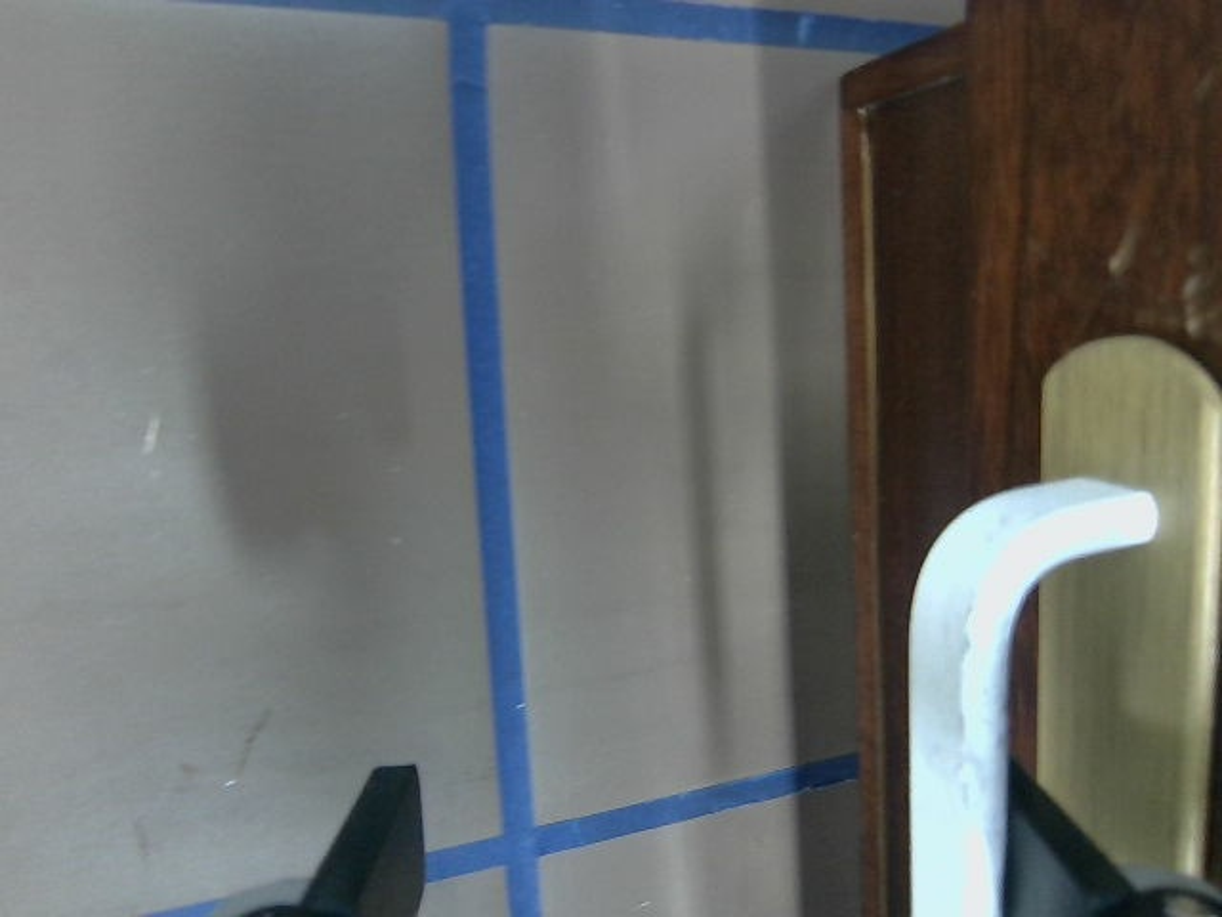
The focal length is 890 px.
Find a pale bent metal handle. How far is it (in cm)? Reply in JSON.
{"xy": [1020, 533], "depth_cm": 13.5}
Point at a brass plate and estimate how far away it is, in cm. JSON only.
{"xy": [1131, 405], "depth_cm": 14.7}
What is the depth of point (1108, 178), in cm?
15.7
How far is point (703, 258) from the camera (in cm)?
27.0
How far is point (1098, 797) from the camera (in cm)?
15.8
